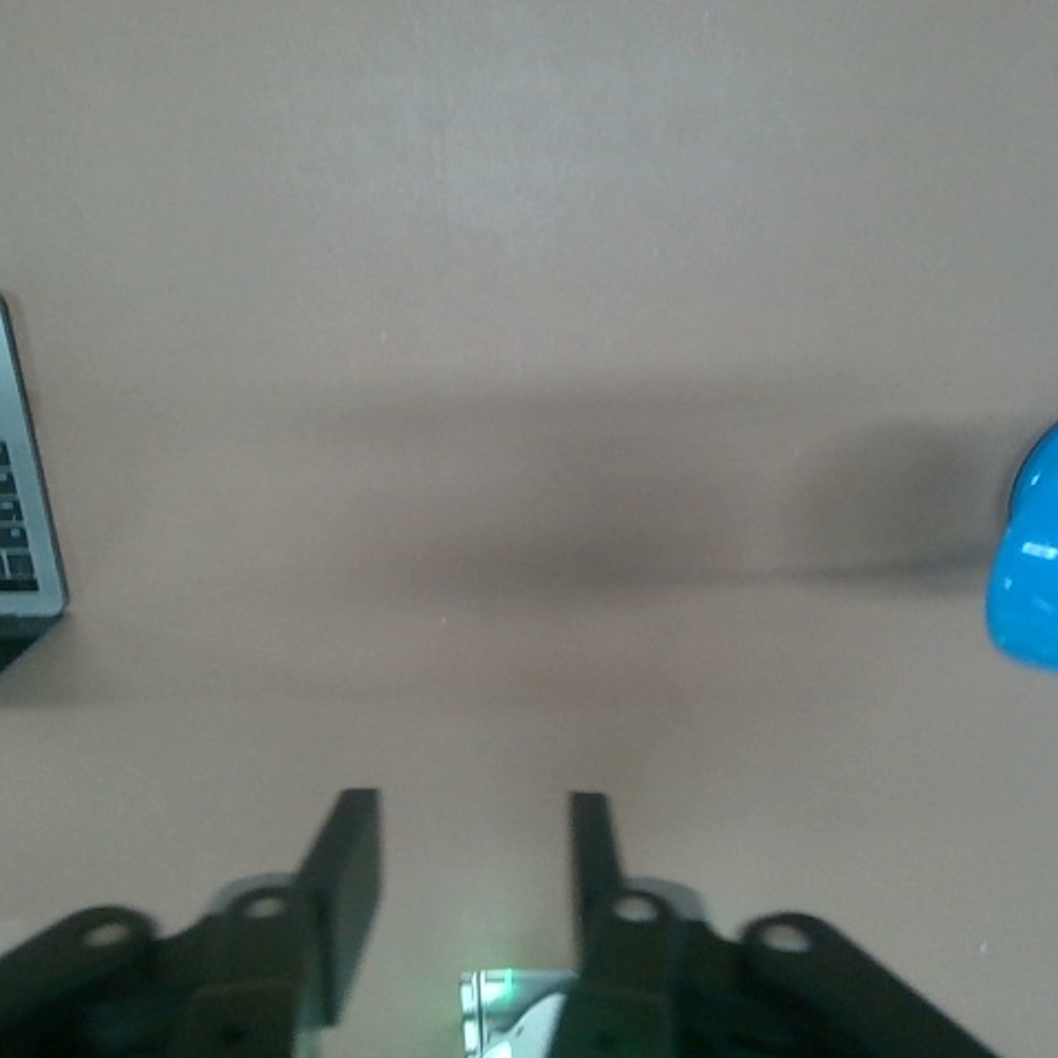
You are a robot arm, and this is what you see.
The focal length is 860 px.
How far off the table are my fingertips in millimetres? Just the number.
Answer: 394
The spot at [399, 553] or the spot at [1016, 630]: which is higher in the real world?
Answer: spot at [1016, 630]
